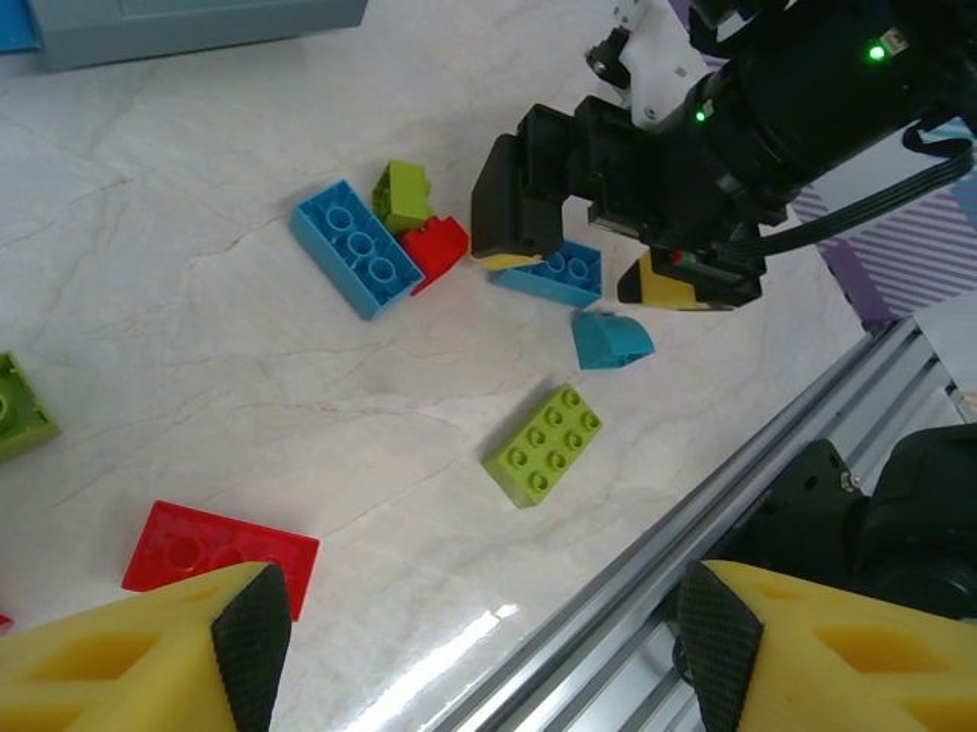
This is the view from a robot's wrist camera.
### Setting something down next to the lime lego seen at (x=542, y=446) but not between the red flat lego seen at (x=222, y=549) and the lime lego seen at (x=542, y=446), which side of the lime lego seen at (x=542, y=446) should it go, right or left?
right

### If the image were flipped so that left becomes right, which side of the lime lego seen at (x=542, y=446) would the red flat lego seen at (x=222, y=549) be on, right or left?
right

